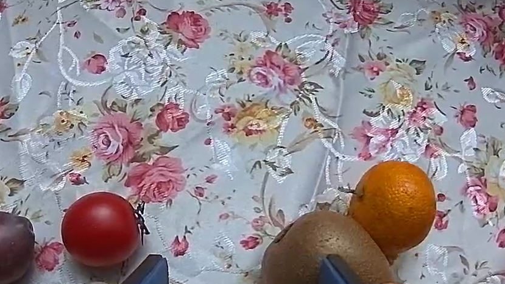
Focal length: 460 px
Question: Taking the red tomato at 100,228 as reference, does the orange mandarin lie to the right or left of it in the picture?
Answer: Right

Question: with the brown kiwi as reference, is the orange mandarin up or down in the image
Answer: Up

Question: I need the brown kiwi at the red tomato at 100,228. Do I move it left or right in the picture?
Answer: Left

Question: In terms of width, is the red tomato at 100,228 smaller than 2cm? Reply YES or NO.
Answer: NO

